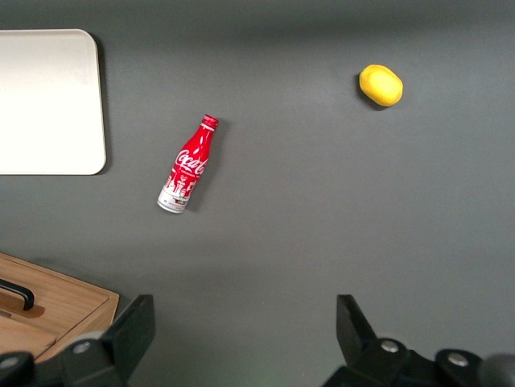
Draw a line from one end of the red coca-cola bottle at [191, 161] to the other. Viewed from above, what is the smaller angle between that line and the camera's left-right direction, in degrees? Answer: 63
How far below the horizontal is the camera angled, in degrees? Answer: 80
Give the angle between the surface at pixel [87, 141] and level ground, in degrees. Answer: 0
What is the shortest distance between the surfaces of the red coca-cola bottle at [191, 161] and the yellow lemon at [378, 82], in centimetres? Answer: 26.4
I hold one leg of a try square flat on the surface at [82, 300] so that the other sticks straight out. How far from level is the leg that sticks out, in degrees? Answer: 3
